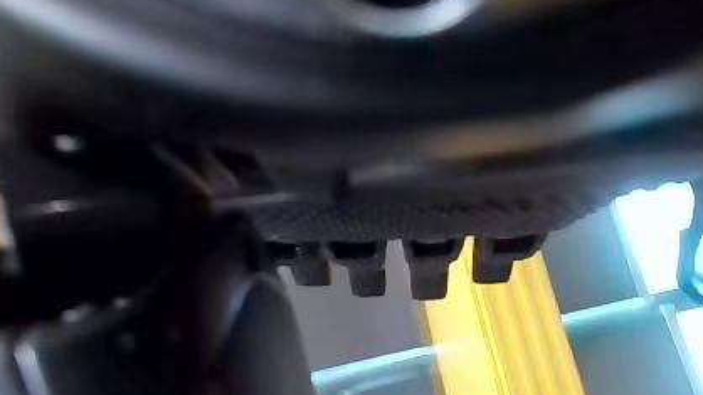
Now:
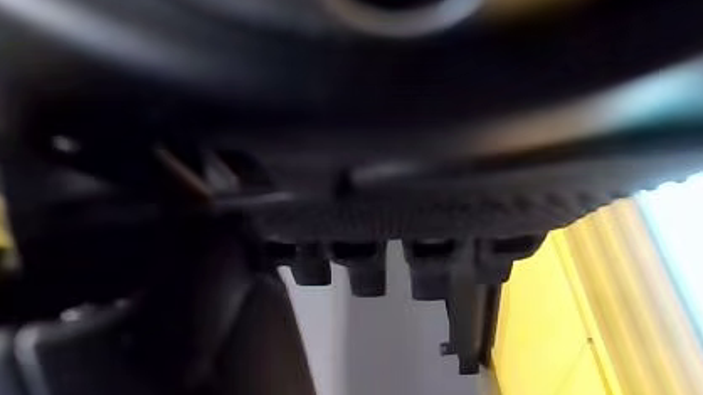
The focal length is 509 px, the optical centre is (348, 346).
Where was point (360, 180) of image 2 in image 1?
on the gripper
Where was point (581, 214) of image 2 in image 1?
on the gripper
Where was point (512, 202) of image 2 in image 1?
on the gripper
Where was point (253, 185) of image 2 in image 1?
on the gripper
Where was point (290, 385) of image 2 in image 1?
on the gripper
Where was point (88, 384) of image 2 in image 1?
on the gripper
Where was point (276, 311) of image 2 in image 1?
on the gripper
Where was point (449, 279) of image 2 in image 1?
on the gripper
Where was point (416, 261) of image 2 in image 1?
on the gripper
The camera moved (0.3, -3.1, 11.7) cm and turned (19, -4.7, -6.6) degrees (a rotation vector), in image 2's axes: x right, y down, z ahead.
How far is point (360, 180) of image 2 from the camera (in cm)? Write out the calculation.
Same point in image 1: it moves with the camera, so can't triangulate
Depth ≈ 5.8 cm
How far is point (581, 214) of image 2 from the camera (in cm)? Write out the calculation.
Same point in image 1: it moves with the camera, so can't triangulate
Depth ≈ 6.8 cm
